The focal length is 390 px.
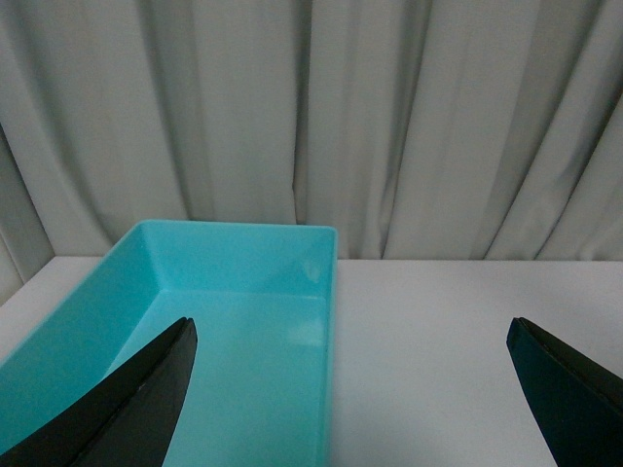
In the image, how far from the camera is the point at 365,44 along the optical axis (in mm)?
403

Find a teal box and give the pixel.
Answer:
[235,233]

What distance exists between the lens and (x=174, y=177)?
1.571ft

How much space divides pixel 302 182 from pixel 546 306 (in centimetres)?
35.1

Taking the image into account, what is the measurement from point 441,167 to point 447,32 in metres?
0.151

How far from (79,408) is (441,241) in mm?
531

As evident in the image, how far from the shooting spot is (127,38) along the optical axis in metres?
0.393

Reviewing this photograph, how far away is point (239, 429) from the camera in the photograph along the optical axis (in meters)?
0.346

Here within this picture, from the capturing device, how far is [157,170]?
0.472 m

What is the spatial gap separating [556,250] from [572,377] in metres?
0.572

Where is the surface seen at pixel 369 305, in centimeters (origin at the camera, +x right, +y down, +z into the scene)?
(7.3, 8.4, 48.9)

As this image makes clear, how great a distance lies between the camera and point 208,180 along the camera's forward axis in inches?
19.80

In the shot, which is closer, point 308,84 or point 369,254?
point 308,84

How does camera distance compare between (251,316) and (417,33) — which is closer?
(417,33)

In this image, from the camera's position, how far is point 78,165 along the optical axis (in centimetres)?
49.2

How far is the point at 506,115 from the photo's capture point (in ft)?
1.433

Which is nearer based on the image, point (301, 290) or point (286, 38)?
point (286, 38)

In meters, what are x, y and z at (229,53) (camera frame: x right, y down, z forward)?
(-0.086, -0.196, 0.407)
